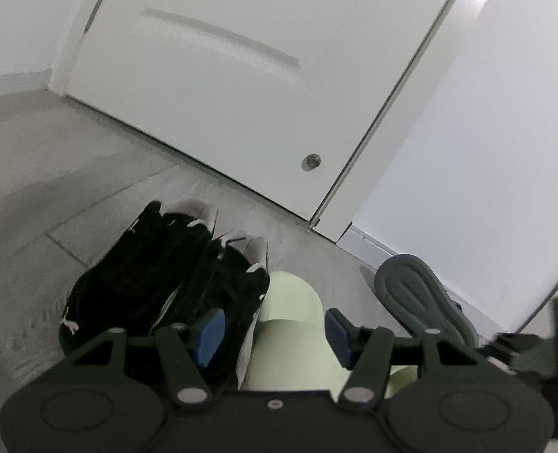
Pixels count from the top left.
Check whether the camera can see a white door. Yes or no?
yes

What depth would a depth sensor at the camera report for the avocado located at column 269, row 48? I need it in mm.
I can't answer that: there isn't an avocado in the photo.

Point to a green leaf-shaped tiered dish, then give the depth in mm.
I'd need a view that shows the green leaf-shaped tiered dish, and this one doesn't.

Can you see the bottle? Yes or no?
no

